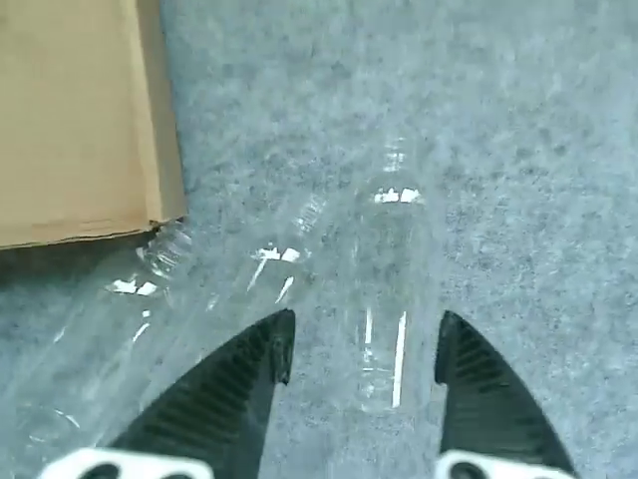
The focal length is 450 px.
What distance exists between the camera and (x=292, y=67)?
7.74 inches

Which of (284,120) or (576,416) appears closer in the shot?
(284,120)

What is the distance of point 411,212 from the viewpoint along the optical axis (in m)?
0.204

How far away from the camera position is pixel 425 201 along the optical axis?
0.669 feet

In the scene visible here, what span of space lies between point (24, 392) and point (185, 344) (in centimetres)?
7.7

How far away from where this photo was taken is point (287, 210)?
7.92 inches

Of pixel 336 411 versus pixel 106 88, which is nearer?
pixel 106 88

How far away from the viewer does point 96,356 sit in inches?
8.04

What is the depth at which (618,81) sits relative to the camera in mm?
204

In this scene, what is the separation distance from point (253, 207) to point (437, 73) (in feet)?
0.331

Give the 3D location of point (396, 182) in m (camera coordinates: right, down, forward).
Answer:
(0.030, -0.026, 0.203)

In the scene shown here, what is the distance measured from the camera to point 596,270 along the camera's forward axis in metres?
0.211

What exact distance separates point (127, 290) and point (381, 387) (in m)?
0.125

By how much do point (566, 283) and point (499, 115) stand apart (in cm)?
8.4

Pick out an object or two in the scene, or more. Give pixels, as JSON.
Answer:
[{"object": "clear bottle", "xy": [389, 270]}]

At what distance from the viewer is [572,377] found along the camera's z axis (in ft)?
0.711

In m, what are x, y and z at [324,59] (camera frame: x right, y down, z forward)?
(-0.003, -0.079, 0.197)
